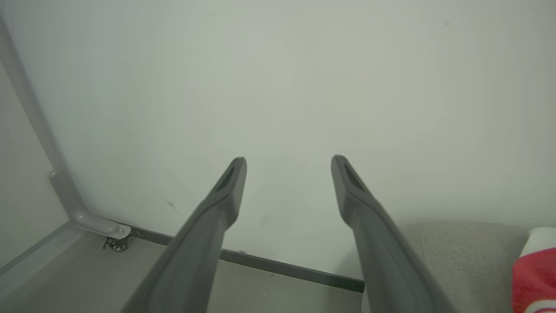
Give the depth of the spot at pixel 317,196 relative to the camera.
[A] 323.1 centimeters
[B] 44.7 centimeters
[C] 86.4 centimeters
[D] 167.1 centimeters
B

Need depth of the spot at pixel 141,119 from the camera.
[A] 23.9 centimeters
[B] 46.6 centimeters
B

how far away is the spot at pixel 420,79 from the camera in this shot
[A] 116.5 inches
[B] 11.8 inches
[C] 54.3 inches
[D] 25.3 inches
B

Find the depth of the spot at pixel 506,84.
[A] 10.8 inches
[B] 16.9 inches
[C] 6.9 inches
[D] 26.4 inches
A

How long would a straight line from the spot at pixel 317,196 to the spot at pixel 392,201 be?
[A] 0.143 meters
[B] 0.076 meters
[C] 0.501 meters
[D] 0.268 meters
A

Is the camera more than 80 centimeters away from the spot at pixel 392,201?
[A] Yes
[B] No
B

